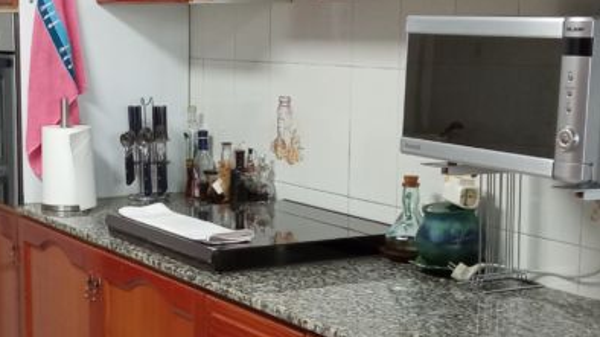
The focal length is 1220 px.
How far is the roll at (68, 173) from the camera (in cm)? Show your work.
Edges: (65, 125), (70, 210)
Physical span ≈ 24.5 cm
Span in pixels = √((70 - 65)² + (210 - 125)²) = 85 px
Depth = focal length × physical span / span in pixels = 1220 × 24.5 / 85 = 351.6 cm
